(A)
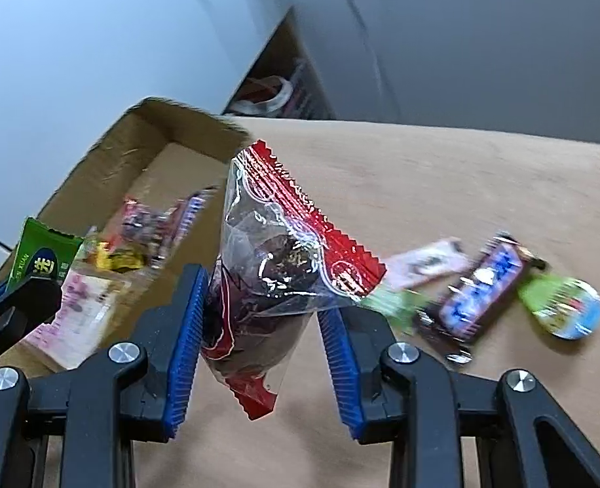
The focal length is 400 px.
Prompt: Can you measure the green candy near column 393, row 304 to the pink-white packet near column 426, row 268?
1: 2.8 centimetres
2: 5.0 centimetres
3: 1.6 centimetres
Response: 1: 2.8 centimetres

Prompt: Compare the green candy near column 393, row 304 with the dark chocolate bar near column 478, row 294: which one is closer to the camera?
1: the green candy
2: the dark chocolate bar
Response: 2: the dark chocolate bar

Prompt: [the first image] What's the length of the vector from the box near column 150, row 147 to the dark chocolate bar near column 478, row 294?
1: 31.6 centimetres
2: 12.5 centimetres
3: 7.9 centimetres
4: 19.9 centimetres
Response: 1: 31.6 centimetres

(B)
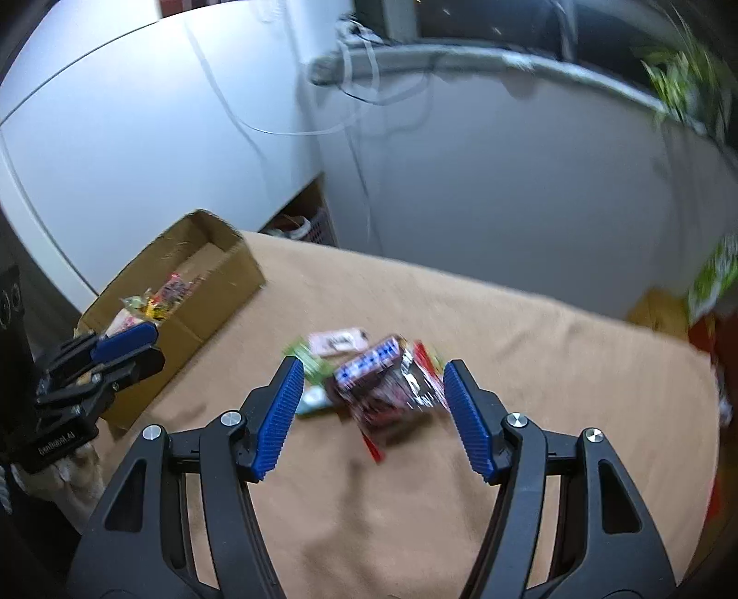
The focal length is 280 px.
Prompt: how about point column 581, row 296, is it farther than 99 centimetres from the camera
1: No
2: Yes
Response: 1: No

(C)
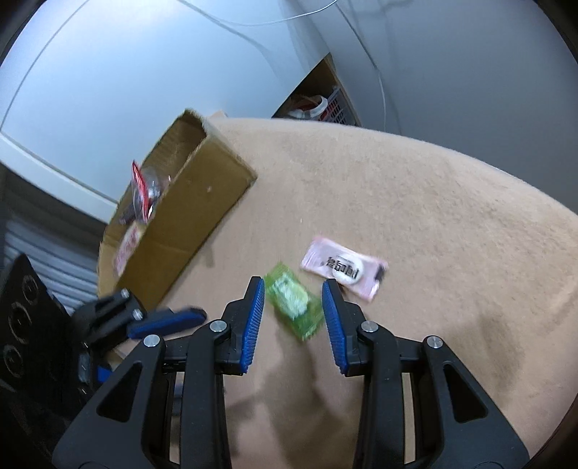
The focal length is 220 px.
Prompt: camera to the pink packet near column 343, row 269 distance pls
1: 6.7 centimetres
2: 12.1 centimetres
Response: 2: 12.1 centimetres

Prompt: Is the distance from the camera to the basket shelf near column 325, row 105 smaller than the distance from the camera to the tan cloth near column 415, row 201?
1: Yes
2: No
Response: 2: No

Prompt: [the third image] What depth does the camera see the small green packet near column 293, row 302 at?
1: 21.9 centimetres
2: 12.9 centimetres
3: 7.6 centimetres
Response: 2: 12.9 centimetres

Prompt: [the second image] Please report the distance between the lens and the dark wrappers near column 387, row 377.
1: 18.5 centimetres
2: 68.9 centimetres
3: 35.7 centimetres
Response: 1: 18.5 centimetres

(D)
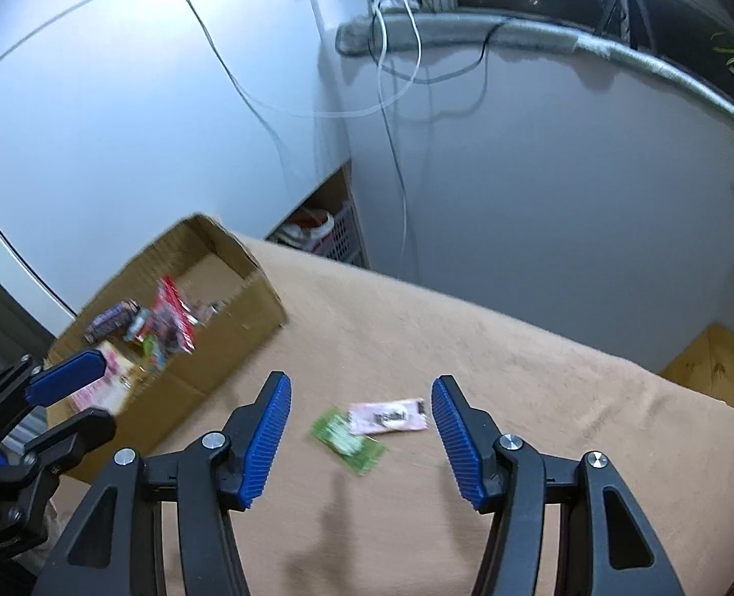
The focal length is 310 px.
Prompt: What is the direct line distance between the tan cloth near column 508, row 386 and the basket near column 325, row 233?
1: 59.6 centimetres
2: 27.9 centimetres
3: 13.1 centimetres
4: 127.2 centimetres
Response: 1: 59.6 centimetres

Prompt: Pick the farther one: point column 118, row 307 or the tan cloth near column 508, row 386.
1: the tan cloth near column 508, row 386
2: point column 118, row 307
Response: 2: point column 118, row 307

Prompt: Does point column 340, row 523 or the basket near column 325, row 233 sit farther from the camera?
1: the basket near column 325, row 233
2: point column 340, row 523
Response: 1: the basket near column 325, row 233

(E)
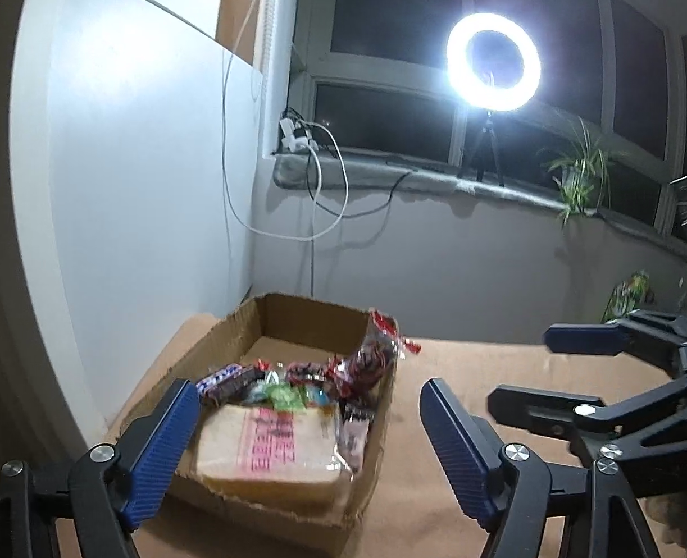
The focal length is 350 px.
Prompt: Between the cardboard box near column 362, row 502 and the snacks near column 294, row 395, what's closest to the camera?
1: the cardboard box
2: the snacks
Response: 1: the cardboard box

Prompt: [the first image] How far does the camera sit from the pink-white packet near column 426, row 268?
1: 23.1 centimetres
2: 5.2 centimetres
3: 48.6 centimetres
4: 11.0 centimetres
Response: 1: 23.1 centimetres

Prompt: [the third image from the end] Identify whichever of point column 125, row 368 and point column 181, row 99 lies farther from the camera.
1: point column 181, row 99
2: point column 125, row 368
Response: 1: point column 181, row 99

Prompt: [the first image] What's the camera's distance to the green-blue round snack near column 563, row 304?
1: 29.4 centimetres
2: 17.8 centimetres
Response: 2: 17.8 centimetres

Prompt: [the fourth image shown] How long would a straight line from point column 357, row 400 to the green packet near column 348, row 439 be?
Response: 3.0 centimetres

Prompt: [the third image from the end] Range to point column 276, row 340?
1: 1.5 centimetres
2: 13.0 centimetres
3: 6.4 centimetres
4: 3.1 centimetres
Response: 2: 13.0 centimetres

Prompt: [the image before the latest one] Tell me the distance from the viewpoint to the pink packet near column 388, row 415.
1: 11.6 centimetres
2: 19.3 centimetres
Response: 2: 19.3 centimetres

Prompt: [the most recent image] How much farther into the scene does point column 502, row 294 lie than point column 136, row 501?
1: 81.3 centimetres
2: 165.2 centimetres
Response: 1: 81.3 centimetres

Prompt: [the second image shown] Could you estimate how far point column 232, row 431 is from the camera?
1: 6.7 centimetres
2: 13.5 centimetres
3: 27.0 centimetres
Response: 1: 6.7 centimetres

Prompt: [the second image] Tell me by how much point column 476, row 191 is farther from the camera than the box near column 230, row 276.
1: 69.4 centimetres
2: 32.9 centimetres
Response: 2: 32.9 centimetres

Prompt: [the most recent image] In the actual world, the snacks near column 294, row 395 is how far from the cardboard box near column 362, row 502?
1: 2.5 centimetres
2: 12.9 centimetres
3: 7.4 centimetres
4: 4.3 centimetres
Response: 2: 12.9 centimetres

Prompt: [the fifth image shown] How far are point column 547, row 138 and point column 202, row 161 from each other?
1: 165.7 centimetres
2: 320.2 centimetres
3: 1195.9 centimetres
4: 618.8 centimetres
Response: 1: 165.7 centimetres

